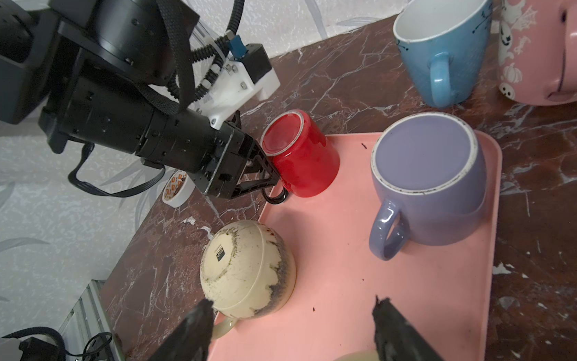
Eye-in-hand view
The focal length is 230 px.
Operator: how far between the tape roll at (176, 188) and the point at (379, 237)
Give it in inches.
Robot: It's about 20.5 in.
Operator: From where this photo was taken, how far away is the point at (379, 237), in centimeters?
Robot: 19.5 cm or so.
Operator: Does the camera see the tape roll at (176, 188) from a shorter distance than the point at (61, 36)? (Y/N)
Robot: N
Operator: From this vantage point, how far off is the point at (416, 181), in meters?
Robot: That's 0.172 m.
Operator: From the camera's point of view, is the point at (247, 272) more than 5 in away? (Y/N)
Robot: Y
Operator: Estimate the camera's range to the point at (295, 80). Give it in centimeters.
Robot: Approximately 52.7 cm.
